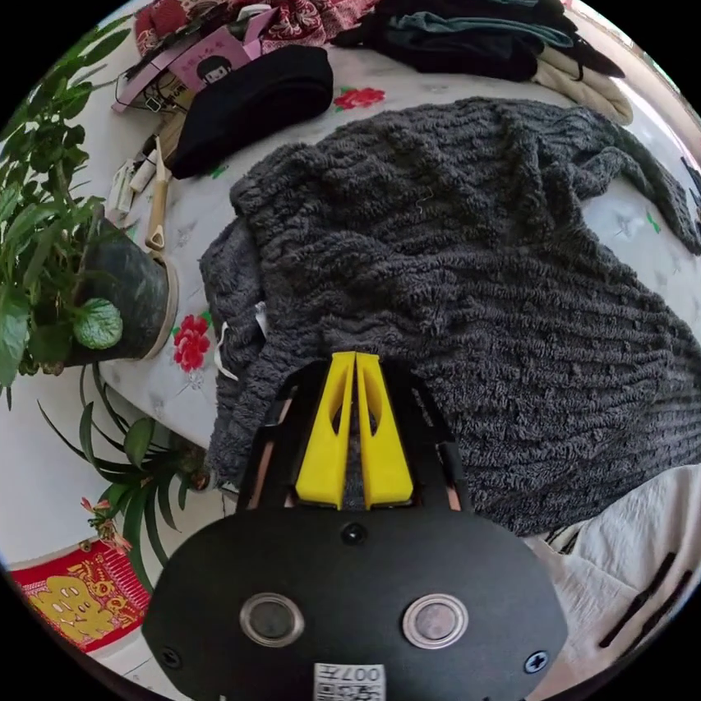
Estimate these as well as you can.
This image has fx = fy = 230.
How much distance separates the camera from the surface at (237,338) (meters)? Approximately 0.187m.
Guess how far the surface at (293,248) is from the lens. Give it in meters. Roughly 0.172m from the viewpoint.
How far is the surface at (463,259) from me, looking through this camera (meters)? Looks like 0.155m.
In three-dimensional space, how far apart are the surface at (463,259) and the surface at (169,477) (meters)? Close to 0.815m.
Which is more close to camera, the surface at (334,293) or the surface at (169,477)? The surface at (334,293) is the nearer one.
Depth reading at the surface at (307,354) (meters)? Around 0.190m.
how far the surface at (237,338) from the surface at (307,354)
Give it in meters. I get 0.064m.
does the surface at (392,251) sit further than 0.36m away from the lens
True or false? false
